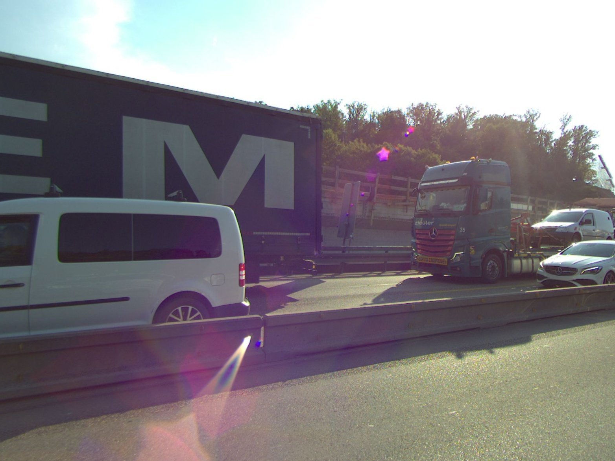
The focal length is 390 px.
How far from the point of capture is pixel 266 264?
17.8ft

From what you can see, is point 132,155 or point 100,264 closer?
point 100,264

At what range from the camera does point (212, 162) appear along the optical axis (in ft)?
26.0

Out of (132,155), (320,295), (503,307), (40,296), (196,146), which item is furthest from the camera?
(320,295)

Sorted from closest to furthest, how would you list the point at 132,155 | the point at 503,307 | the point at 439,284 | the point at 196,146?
the point at 503,307 < the point at 132,155 < the point at 196,146 < the point at 439,284

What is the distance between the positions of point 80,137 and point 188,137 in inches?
70.3

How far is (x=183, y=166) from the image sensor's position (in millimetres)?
7729

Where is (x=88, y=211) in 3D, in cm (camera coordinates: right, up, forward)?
(-244, 20, 450)

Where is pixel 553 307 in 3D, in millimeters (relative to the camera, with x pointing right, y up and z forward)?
(4668, -1411, 7069)

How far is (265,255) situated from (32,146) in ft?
14.5

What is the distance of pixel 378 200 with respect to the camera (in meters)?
20.3

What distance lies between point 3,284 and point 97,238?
2.97ft

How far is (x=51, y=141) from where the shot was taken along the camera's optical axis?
6.78m

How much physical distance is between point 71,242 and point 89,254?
0.21 m

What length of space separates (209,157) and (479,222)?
8169 mm

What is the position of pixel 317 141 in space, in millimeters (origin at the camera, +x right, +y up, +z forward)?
(255, 2018, 9167)

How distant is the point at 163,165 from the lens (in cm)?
755

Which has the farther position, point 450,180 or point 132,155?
point 450,180

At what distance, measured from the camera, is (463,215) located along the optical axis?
11327 mm

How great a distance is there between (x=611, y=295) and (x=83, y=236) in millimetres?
7301

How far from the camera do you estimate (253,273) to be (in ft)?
17.3

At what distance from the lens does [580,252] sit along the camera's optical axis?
428 inches

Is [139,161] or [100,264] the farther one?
[139,161]
